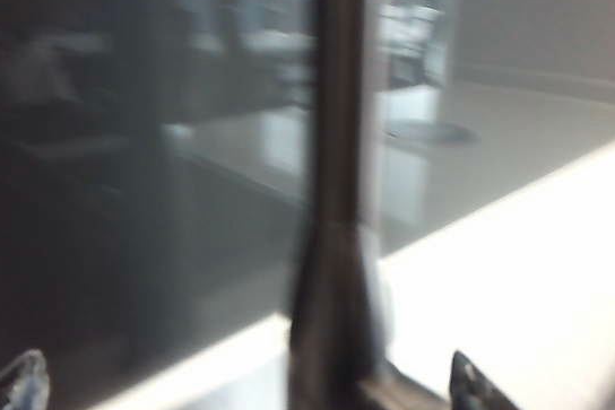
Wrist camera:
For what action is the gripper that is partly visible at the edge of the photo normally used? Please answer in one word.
Grasping
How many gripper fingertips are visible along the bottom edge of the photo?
Two fingertips
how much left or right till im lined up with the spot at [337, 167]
2.4 centimeters right
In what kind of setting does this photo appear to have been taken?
An indoor room
